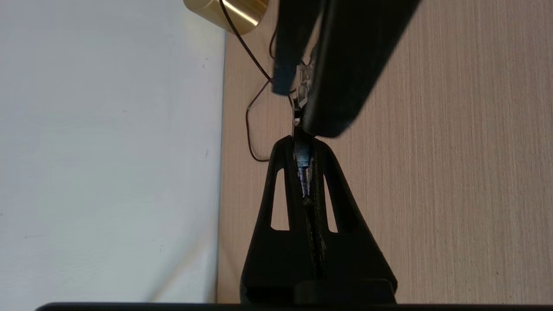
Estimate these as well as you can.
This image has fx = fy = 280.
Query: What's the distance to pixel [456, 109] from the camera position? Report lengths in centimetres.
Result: 34.3
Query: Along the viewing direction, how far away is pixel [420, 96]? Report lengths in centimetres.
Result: 37.1
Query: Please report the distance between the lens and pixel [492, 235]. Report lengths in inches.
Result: 12.1
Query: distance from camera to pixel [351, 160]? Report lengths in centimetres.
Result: 42.4
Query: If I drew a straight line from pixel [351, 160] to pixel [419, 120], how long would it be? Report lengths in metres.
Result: 0.108
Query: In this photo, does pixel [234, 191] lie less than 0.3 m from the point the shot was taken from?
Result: no
